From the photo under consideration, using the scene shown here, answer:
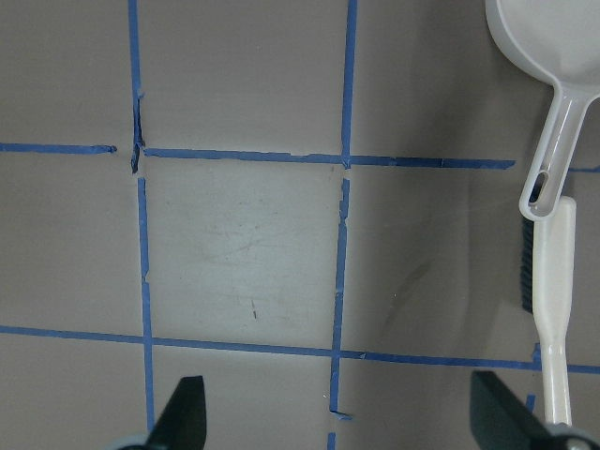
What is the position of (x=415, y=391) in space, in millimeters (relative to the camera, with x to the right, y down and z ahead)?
(134, 203, 538)

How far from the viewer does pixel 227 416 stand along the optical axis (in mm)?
568

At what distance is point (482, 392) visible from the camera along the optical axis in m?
0.13

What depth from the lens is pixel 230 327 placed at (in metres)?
0.54

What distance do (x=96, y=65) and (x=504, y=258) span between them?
498 mm

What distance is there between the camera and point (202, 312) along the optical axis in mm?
535

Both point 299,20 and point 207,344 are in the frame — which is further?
point 207,344

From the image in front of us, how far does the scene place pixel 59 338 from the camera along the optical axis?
0.56 m

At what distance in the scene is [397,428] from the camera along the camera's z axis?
555 millimetres

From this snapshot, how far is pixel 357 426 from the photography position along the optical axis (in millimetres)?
558

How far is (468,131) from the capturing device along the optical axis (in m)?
0.47

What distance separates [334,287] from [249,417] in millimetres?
212

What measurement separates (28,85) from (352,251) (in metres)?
0.41

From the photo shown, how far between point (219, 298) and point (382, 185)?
0.23 meters

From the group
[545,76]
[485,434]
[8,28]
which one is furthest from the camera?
[8,28]

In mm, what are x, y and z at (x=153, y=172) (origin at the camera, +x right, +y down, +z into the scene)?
(-174, -60, 496)

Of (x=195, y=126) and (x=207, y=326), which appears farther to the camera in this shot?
(x=207, y=326)

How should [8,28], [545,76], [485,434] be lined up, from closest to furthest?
[485,434] < [545,76] < [8,28]

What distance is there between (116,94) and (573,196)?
512 mm

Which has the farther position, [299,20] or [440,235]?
[440,235]

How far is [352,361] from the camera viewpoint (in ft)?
1.75

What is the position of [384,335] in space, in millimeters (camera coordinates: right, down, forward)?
(93, 131, 525)

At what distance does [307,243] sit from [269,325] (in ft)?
0.38
